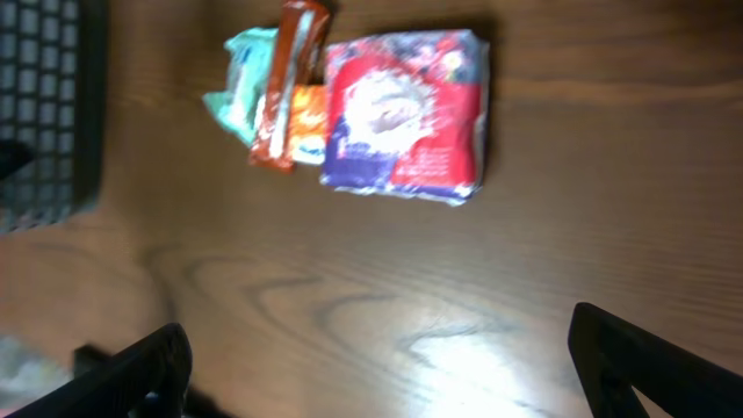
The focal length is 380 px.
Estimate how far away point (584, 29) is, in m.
0.280
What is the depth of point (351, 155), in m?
0.310
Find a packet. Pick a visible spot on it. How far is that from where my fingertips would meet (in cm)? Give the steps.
Where the fingertips would meet: at (367, 345), depth ≈ 9.5 cm
Packet: at (406, 77), depth ≈ 27.7 cm
Ahead = object depth − fingertip depth = 27.7 − 9.5 = 18.2 cm
Right of the fingertips ≈ 2.9 cm
Down from the fingertips ≈ -13.1 cm
Total distance = √(ahead² + right² + down²) = √(18.2² + 2.9² + (-13.1)²) = 22.6 cm
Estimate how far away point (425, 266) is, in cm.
34.4
